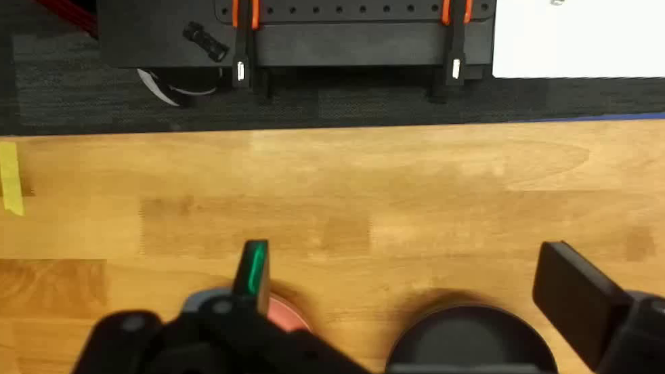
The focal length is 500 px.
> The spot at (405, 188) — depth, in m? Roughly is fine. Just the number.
0.56
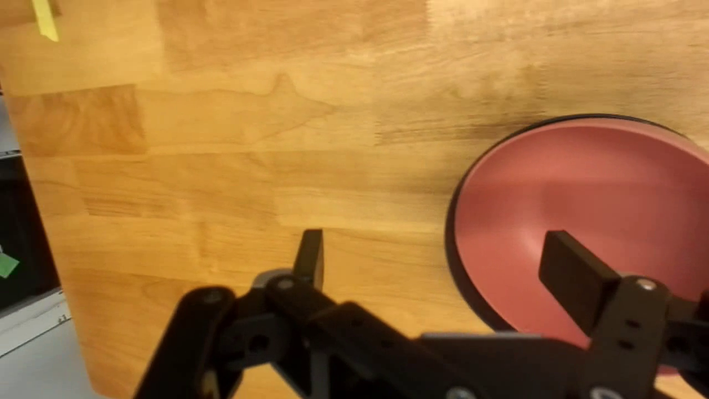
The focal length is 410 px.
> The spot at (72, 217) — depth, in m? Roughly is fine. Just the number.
0.56
